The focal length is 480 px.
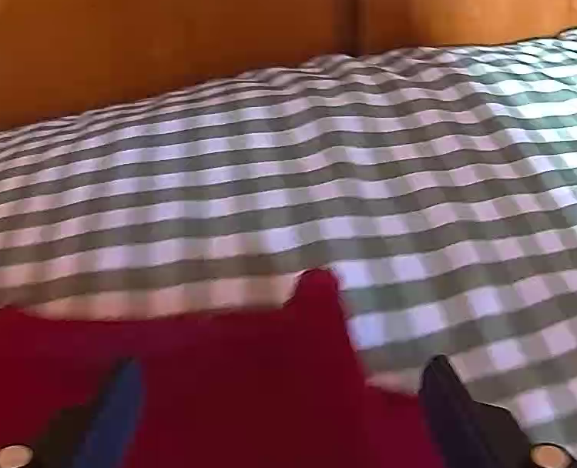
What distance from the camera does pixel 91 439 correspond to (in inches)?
3.14

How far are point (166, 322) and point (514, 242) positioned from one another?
180 millimetres

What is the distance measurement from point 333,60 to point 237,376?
0.306 meters

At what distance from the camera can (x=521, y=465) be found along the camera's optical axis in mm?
72

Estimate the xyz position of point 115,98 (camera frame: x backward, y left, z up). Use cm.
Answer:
(-43.8, 16.8, 13.3)

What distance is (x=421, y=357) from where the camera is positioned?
0.636 feet

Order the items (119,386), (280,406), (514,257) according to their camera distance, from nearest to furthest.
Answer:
(119,386) < (280,406) < (514,257)

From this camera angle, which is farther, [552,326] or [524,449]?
[552,326]

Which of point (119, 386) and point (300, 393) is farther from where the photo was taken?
point (300, 393)

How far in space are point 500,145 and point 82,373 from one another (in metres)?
0.279

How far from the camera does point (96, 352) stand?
0.184m

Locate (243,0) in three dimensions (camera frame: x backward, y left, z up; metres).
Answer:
(-0.400, 0.040, 0.212)

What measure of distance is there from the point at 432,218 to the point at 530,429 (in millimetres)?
124

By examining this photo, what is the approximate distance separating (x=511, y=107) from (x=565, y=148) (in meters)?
0.055

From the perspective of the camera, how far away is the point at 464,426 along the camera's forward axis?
85 millimetres

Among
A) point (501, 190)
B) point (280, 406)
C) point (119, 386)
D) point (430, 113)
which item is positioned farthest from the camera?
point (430, 113)

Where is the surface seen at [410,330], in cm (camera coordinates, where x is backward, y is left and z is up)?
(-20.4, -5.4, -4.2)

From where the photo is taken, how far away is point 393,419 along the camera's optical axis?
168 mm

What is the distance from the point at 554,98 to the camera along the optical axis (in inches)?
13.20

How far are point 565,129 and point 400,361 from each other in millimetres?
236

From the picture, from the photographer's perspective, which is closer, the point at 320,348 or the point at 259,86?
the point at 320,348

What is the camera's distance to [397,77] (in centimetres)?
35.5

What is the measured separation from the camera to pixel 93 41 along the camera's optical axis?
397 mm
